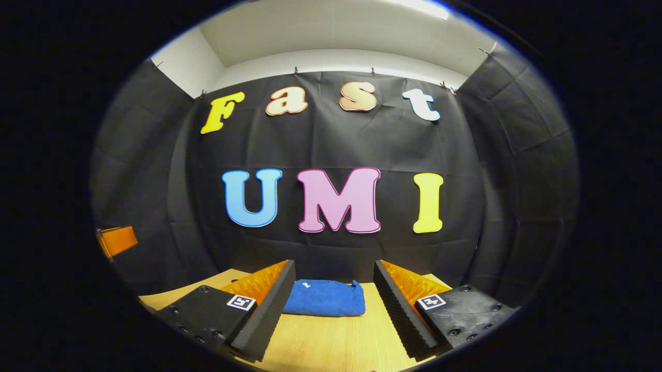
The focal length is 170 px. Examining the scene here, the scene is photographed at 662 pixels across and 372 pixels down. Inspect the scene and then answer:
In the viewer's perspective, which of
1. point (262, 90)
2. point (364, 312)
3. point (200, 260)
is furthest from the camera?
point (262, 90)

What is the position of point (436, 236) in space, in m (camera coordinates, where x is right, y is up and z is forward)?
(0.490, -0.248, 0.647)

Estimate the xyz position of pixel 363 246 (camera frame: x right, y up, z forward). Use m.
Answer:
(0.133, -0.275, 0.674)

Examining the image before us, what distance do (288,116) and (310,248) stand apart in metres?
0.754

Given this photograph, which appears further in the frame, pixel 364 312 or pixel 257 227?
pixel 257 227

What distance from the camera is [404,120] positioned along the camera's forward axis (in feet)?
2.555

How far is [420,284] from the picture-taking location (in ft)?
0.298

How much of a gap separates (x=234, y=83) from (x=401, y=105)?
1.261m

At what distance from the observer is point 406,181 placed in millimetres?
692

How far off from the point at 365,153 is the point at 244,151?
588mm

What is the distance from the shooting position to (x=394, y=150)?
0.732m

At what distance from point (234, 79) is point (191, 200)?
1138mm

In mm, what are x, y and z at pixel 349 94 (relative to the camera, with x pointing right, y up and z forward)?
(99, 635, 828)

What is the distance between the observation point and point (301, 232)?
70.6 cm

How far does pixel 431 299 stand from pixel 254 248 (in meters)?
0.837

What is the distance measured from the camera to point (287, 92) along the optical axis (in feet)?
2.661

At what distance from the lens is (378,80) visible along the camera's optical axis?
2.881 ft

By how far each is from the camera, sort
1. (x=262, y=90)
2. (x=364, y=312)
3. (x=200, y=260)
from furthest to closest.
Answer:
(x=262, y=90)
(x=200, y=260)
(x=364, y=312)

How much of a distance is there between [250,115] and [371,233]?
3.063 ft

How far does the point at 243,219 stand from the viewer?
70.5 centimetres

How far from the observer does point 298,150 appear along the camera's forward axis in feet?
2.463

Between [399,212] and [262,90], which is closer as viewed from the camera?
[399,212]

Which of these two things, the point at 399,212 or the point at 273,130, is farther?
the point at 273,130
